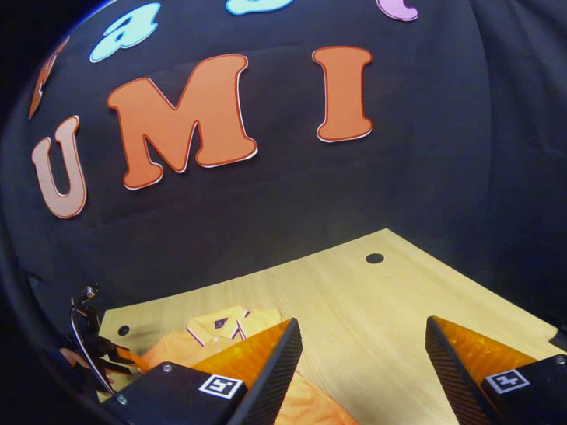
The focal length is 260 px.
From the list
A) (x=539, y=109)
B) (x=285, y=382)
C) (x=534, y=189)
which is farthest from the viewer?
(x=534, y=189)

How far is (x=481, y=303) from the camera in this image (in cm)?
38.9

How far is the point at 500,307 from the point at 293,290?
52.5 cm

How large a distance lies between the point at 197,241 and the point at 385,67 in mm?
773

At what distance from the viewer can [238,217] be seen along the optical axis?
689 millimetres

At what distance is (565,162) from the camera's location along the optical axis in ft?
1.113

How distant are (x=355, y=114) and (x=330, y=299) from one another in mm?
562

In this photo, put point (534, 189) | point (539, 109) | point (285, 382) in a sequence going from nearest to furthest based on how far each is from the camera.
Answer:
point (285, 382) < point (539, 109) < point (534, 189)

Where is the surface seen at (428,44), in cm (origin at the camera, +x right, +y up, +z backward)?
(40.1, 63.0, -52.9)

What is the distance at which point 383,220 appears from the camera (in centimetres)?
81.1

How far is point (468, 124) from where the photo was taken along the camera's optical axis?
581mm

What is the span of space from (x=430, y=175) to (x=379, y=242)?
0.312 meters

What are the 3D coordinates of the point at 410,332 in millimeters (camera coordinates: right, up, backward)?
(240, -280, -405)

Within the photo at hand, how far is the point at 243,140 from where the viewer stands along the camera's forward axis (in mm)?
598

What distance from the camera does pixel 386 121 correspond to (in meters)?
0.648

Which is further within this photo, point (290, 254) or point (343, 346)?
point (290, 254)

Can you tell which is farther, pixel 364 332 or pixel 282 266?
pixel 282 266

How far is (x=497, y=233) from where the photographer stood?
62.6cm

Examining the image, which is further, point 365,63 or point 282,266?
point 282,266

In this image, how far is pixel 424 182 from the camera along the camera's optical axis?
740mm

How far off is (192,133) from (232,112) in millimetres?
113

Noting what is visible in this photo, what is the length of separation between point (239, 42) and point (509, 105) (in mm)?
805

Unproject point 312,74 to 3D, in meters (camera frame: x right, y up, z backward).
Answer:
(0.047, 0.398, -0.551)
